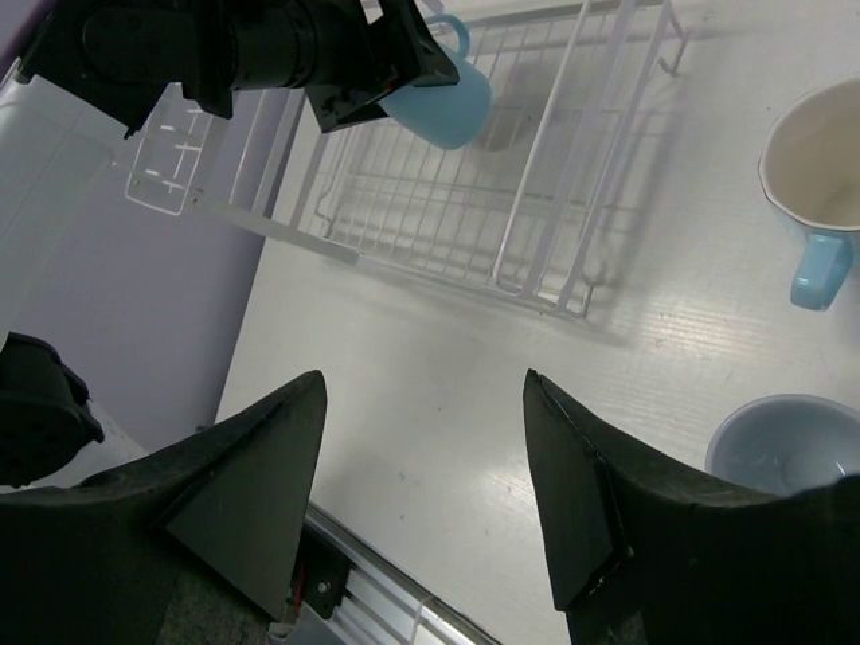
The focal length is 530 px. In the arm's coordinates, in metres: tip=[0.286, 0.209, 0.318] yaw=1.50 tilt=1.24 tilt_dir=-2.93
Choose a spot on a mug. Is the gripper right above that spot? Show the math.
Mug: pixel (810, 157)
Where the gripper would land: (710, 432)
Offset right in the picture ~ 0.091 m
Offset up in the picture ~ 0.144 m
Picture right, in the arm's axes = (cos(yaw), sin(yaw)) = (cos(1.50), sin(1.50)) = (0.071, 0.997)
Picture up, in the arm's axes = (-sin(yaw), cos(yaw)) = (-0.997, 0.071)
Move = offset right * picture right + offset up * picture up = 0.091 * (0.071, 0.997) + 0.144 * (-0.997, 0.071) = (-0.137, 0.101) m
Target = tip + move = (0.286, 0.209) + (-0.137, 0.101) = (0.149, 0.310) m
Length of the move = sqrt((-0.137)**2 + 0.101**2) = 0.170 m
Lined up (within 0.02 m)? 0.170 >= 0.02, so no
